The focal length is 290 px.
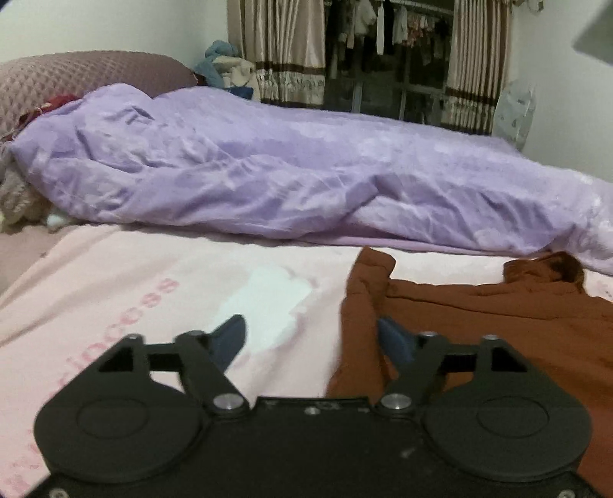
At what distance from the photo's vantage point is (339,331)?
25.6 cm

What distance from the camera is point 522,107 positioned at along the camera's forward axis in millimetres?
1659

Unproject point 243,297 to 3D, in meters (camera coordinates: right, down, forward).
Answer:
(-0.072, 0.048, 0.288)

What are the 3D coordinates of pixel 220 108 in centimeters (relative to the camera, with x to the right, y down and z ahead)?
(-42.2, -64.2, 114.7)

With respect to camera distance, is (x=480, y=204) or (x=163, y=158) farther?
(x=163, y=158)

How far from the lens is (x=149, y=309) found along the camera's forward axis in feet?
0.849

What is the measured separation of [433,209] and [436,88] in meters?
3.103

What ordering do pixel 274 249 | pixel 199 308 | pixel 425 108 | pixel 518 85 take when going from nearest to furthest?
pixel 199 308 < pixel 274 249 < pixel 518 85 < pixel 425 108

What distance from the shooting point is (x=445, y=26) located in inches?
81.55

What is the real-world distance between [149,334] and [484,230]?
1.502 ft

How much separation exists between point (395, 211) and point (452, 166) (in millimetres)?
240

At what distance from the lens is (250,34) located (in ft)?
6.194

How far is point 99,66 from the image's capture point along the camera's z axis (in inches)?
33.35

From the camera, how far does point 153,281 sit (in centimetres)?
29.5

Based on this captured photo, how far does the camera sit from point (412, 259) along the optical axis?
365 mm

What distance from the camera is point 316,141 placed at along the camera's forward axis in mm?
585

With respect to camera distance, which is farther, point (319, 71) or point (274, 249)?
point (319, 71)

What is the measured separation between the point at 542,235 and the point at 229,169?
52.7 centimetres

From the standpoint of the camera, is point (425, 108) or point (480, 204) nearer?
point (480, 204)

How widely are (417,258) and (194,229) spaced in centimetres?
31.1

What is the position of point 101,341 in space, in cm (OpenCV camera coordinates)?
(-20.5, 8.9, 21.2)

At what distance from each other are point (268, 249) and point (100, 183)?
0.362 meters

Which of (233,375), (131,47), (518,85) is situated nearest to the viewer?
(233,375)
